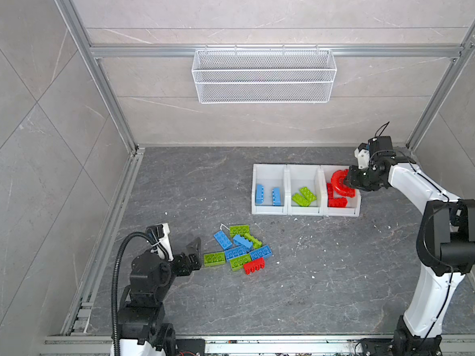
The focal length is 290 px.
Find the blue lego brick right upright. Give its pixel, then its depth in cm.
(260, 189), 105.1 cm
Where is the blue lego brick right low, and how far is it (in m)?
(277, 197), 1.031 m
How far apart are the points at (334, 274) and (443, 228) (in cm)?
43.0
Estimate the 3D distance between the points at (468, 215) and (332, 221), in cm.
49.7
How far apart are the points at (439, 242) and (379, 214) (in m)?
0.51
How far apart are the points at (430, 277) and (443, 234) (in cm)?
9.8
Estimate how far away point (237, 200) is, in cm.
106.1
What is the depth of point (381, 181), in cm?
81.5
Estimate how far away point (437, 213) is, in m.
0.53
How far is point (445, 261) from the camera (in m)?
0.54
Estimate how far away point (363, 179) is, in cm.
87.3
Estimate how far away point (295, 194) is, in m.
1.07
